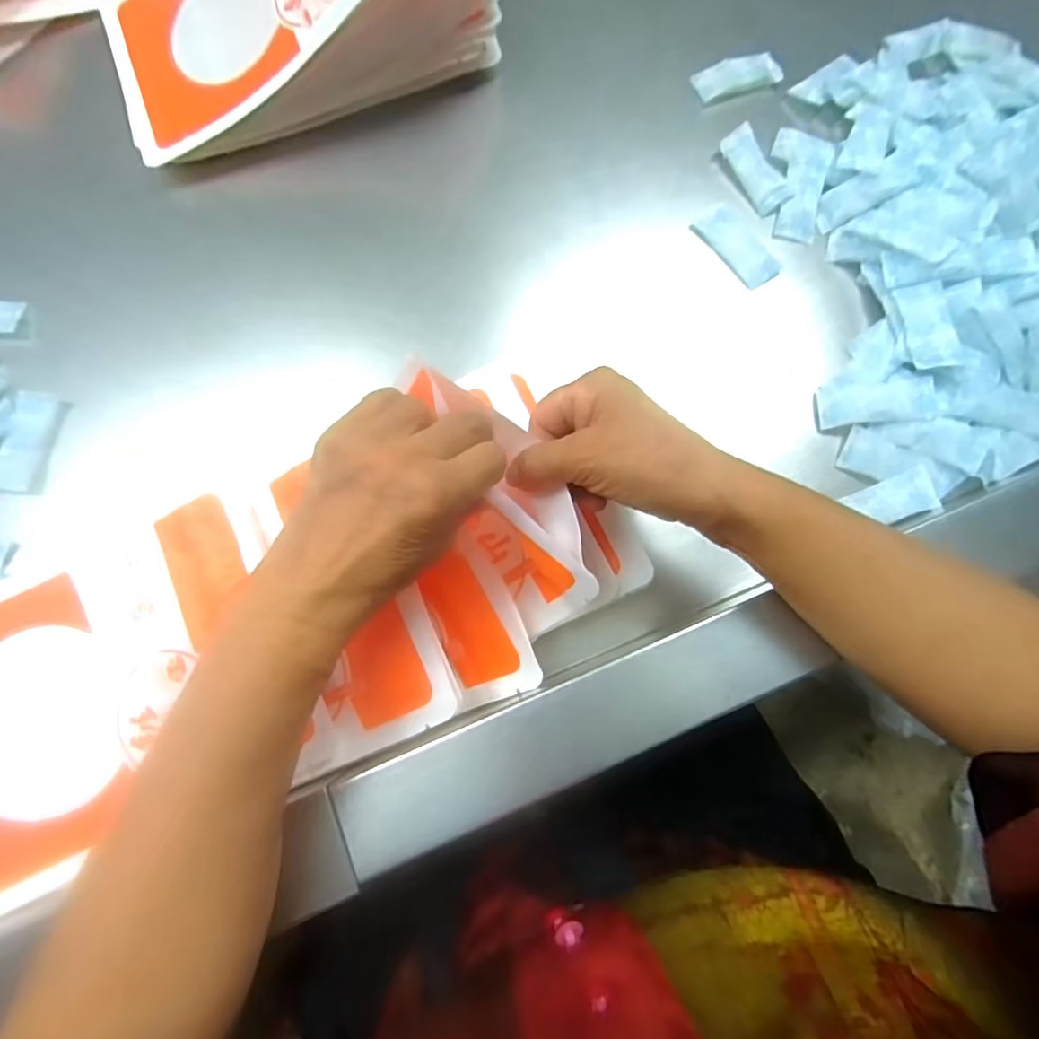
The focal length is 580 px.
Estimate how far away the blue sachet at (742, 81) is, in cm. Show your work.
Edge pixels: (693, 88), (778, 63)
Physical span ≈ 6.9 cm
Apparent span = sqrt((778 - 693)^2 + (88 - 63)^2) = 89 px
Depth = focal length * physical span / apparent span = 580 * 6.9 / 89 = 45.0 cm
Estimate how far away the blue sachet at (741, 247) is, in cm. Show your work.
Edge pixels: (708, 213), (771, 279)
Physical span ≈ 6.6 cm
Apparent span = sqrt((771 - 708)^2 + (279 - 213)^2) = 91 px
Depth = focal length * physical span / apparent span = 580 * 6.6 / 91 = 42.1 cm
